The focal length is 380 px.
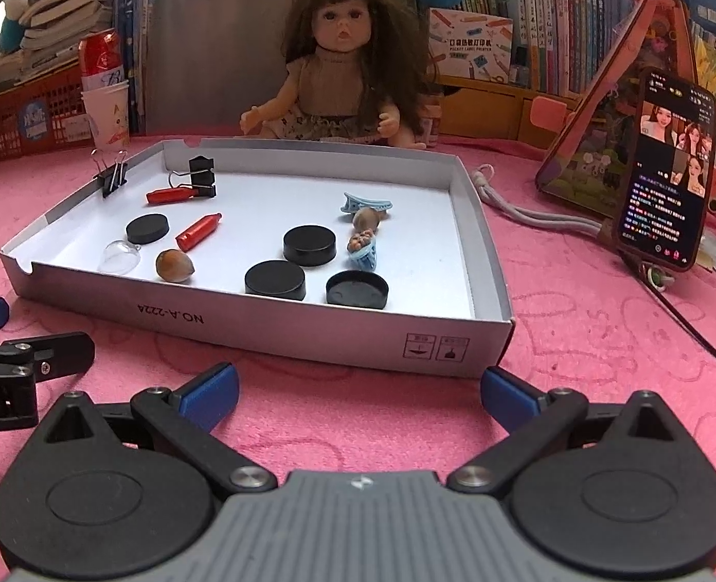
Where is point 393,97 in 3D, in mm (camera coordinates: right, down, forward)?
(40, -223, 402)

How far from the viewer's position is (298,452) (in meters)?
0.14

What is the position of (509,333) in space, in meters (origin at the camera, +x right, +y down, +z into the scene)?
(0.064, 0.018, 0.152)

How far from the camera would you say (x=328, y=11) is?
1.109 feet

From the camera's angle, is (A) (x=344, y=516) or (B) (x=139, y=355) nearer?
(A) (x=344, y=516)

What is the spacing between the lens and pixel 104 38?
35.0cm

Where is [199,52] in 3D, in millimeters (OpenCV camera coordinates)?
(-236, -347, 449)

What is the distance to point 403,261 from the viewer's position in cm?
24.4

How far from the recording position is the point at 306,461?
0.14 metres

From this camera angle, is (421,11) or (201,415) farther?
(421,11)

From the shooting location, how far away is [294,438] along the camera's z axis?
0.14 m

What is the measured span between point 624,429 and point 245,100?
1.833 feet

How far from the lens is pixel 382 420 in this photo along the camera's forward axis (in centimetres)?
15.3

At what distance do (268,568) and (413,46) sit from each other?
46.9cm

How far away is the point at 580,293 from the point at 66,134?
0.76 metres

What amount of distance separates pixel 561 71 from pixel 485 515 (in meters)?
0.60

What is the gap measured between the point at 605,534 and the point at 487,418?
0.392 feet

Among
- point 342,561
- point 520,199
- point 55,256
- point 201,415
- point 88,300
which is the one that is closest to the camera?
point 342,561

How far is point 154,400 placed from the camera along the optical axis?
0.264 ft

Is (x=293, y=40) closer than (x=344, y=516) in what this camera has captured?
No

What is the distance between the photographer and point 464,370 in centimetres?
16.6

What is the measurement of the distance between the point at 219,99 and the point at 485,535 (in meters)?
0.58

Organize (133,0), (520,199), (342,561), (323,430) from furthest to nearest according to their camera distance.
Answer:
(133,0) > (520,199) > (323,430) > (342,561)
